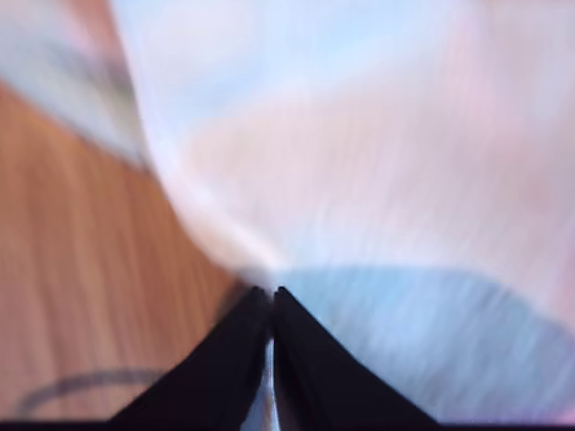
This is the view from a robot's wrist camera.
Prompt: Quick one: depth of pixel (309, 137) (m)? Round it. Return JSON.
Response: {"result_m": 0.15}

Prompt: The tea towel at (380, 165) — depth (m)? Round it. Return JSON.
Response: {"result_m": 0.16}

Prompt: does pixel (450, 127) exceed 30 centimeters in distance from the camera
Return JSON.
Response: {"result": false}

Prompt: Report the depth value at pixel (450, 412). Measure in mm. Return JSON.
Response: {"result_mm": 161}

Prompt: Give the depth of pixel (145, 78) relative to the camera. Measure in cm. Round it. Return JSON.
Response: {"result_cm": 15}

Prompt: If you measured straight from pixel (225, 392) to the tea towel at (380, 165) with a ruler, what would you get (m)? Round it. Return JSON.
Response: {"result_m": 0.09}

